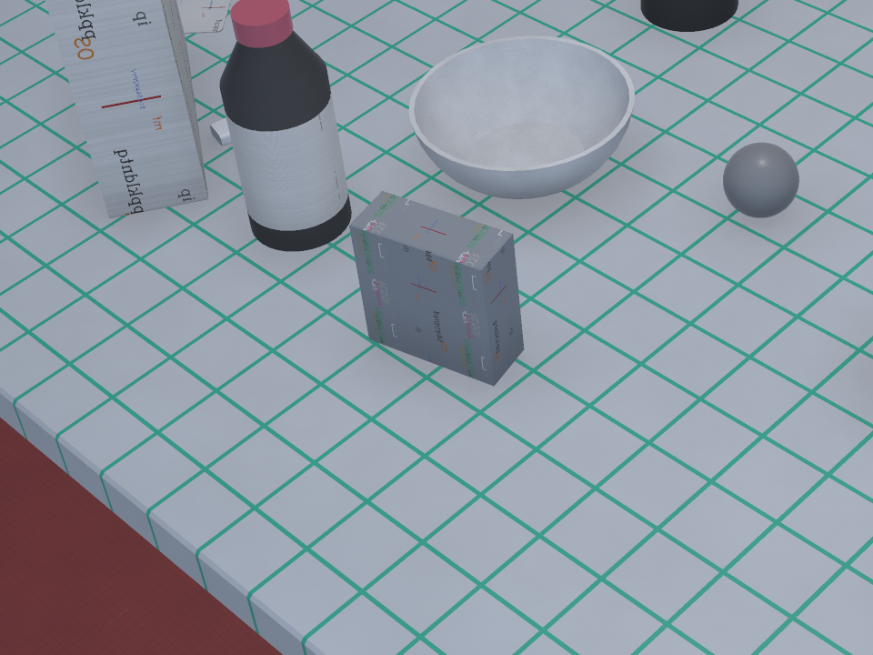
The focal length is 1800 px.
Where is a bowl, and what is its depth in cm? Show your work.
Pixel: (522, 115)
Edge pixels: (409, 117), (630, 117)
Span in the image = 630 − 409 = 221 px
True span ≈ 12.0 cm
Distance = focal length × true span / span in the image = 1800 × 12.0 / 221 = 97.7 cm
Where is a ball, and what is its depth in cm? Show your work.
Pixel: (760, 180)
Edge pixels: (734, 206), (788, 152)
Span in the image = √((788 − 734)² + (206 − 152)²) = 76 px
True span ≈ 3.9 cm
Distance = focal length × true span / span in the image = 1800 × 3.9 / 76 = 92.4 cm
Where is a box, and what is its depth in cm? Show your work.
Pixel: (438, 287)
Edge pixels: (355, 260), (520, 315)
Span in the image = √((520 − 355)² + (315 − 260)²) = 174 px
True span ≈ 8.5 cm
Distance = focal length × true span / span in the image = 1800 × 8.5 / 174 = 87.9 cm
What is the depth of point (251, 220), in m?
0.982
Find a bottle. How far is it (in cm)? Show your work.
Pixel: (284, 131)
Edge pixels: (230, 133), (334, 114)
Span in the image = √((334 − 230)² + (133 − 114)²) = 106 px
True span ≈ 5.5 cm
Distance = focal length × true span / span in the image = 1800 × 5.5 / 106 = 93.4 cm
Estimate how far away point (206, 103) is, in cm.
108.8
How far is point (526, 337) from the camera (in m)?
0.909
